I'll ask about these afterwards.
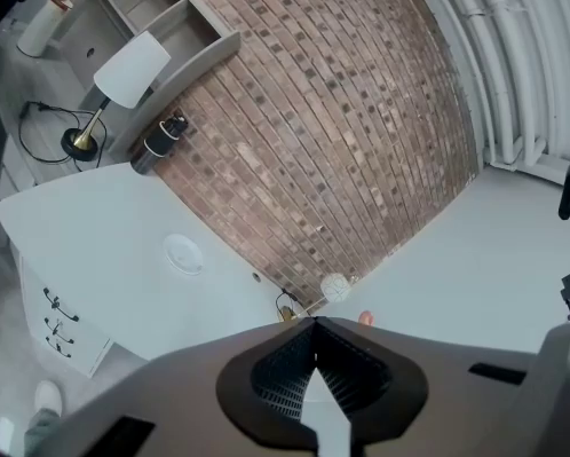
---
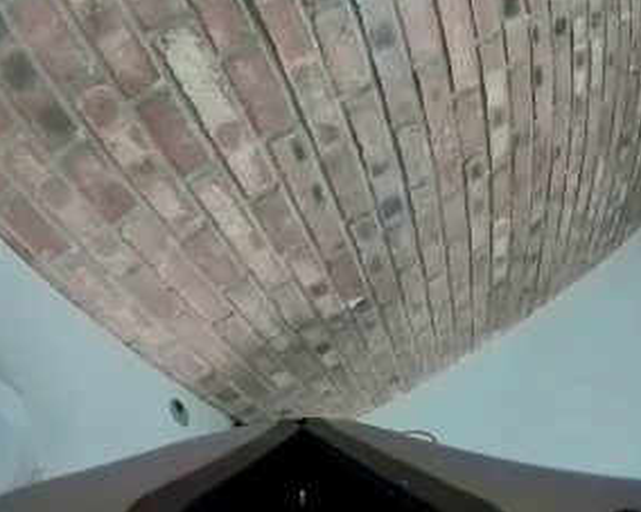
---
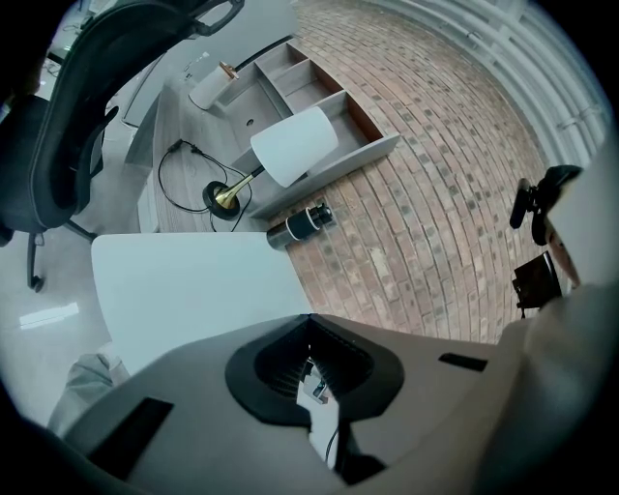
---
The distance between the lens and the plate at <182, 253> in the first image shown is 20.4 inches.
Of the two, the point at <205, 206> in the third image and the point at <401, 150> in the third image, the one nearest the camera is the point at <205, 206> in the third image.
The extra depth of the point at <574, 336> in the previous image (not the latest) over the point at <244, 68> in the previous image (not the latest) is 23.7 inches.
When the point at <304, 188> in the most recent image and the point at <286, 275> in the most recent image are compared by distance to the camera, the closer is the point at <304, 188> in the most recent image.
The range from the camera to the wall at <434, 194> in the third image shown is 17.4 inches.
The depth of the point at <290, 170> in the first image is 28.7 inches.
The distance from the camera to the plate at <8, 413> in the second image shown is 9.8 inches.
